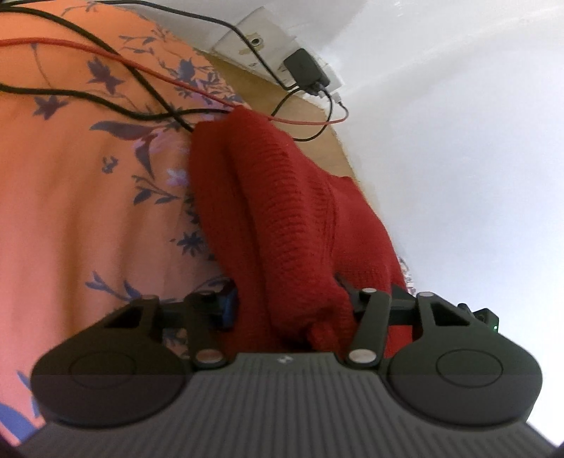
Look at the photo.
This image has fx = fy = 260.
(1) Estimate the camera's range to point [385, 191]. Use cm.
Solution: 62.7 cm
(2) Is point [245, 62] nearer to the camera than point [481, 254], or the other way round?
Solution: point [245, 62]
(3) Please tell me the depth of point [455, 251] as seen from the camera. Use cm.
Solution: 56.0 cm
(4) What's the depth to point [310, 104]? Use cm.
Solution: 57.9 cm
